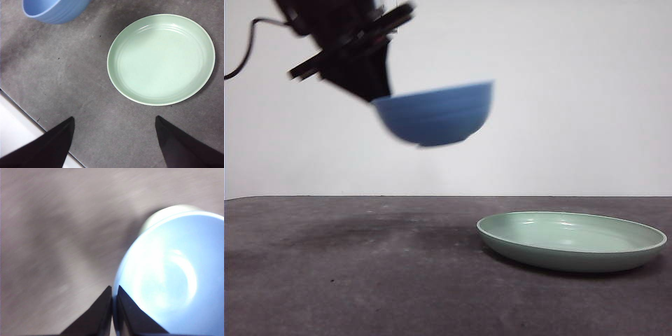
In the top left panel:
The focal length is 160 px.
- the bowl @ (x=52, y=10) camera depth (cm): 23.7
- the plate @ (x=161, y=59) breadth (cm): 20.1
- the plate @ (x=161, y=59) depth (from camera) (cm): 32.6
